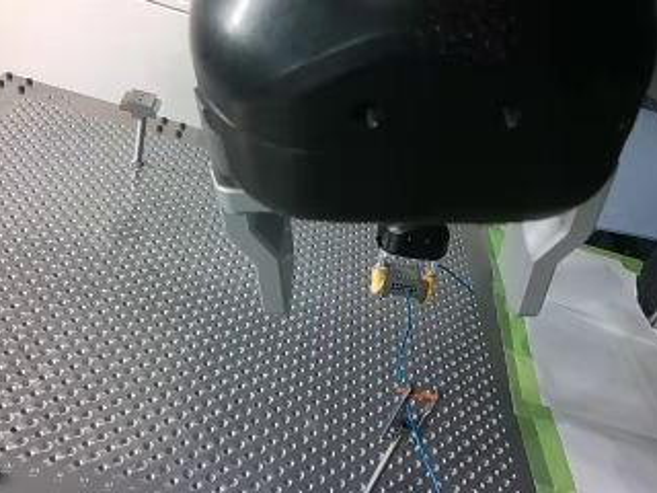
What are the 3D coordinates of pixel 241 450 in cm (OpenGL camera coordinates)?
(-8.2, -19.2, -58.6)

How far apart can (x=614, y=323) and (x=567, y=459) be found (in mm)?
371

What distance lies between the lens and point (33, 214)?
77.2 cm

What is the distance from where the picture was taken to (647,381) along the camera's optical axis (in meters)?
0.888

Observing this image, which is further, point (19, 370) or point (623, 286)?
point (623, 286)

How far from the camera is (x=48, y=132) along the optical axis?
0.923m

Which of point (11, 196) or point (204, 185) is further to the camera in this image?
point (204, 185)

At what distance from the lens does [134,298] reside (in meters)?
0.706

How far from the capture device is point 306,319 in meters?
0.756

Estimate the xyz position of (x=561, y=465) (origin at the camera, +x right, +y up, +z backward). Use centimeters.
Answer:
(26.0, -24.4, -68.1)

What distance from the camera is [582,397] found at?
79.2 cm

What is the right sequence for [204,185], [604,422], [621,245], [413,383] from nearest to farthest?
1. [413,383]
2. [604,422]
3. [204,185]
4. [621,245]

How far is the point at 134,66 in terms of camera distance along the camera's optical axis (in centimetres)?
114.3

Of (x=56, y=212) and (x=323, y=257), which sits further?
(x=323, y=257)

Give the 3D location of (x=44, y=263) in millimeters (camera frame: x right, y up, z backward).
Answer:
(-315, -20, -710)

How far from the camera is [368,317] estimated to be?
79.3 cm

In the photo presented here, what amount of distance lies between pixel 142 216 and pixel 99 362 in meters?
0.257

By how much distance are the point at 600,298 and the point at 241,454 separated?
0.700 meters

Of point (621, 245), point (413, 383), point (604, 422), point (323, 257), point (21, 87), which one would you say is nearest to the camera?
point (413, 383)

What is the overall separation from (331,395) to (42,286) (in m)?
0.330

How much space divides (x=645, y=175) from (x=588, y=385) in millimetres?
671

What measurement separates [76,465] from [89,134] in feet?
1.850

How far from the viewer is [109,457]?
0.546m
